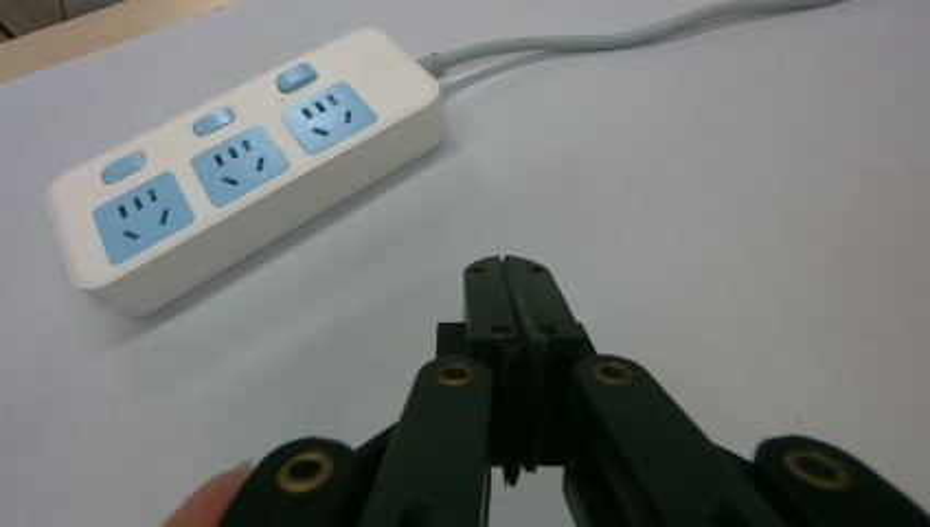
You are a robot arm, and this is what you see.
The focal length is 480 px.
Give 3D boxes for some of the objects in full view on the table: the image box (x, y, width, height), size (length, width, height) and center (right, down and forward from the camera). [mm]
1. white power strip: [48, 29, 397, 287], [161, 71, 31], [-91, -45, 216] mm

